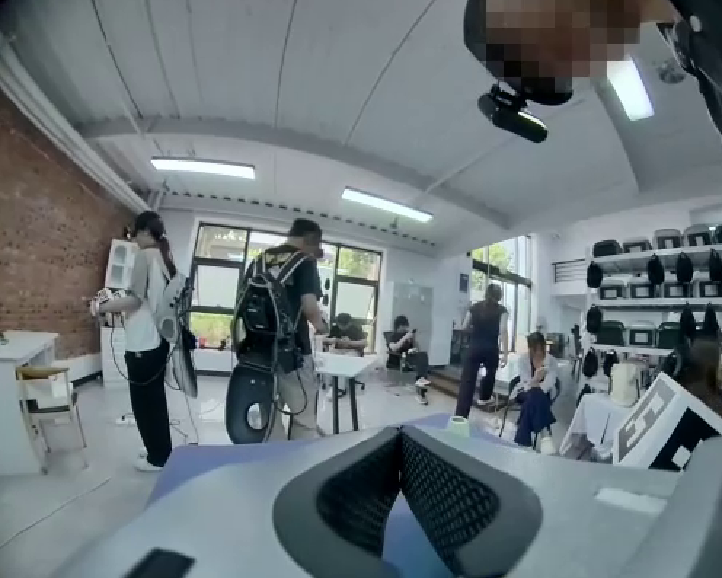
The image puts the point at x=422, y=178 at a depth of 2.49 m.
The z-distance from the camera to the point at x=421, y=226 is 3.94 m.
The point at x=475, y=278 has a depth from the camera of 5.11 m.
